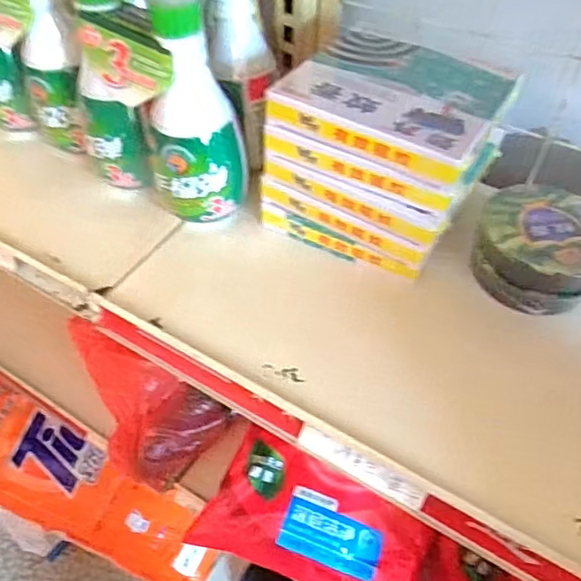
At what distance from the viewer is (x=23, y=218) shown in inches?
22.03

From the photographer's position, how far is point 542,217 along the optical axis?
0.398 m

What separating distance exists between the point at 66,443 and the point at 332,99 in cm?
89.0

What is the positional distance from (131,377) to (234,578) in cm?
66.1

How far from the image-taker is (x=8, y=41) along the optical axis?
0.458 m

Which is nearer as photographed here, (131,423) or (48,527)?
(131,423)

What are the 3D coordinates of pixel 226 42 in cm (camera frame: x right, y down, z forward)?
(-5.2, -20.1, 43.0)

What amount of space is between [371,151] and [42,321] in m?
0.699

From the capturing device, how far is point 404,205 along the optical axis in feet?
1.195

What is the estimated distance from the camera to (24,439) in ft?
3.318

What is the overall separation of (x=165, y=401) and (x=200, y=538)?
0.562 ft

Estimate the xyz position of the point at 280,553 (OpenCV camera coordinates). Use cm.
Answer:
(-1.2, 31.3, 63.4)

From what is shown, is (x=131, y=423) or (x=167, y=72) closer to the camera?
(x=167, y=72)

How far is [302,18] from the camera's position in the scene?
47.2cm

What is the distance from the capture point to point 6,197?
1.835 feet

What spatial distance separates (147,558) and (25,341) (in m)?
0.474

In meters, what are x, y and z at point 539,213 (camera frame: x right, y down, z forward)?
(0.188, -0.058, 0.401)

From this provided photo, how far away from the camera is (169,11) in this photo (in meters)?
0.349

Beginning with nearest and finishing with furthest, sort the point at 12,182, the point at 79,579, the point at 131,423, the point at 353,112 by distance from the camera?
1. the point at 353,112
2. the point at 12,182
3. the point at 131,423
4. the point at 79,579

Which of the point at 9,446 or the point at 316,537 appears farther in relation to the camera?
the point at 9,446

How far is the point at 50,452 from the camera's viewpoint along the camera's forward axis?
0.994 meters

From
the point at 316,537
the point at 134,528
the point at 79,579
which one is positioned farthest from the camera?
the point at 79,579

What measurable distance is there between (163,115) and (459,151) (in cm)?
20.8
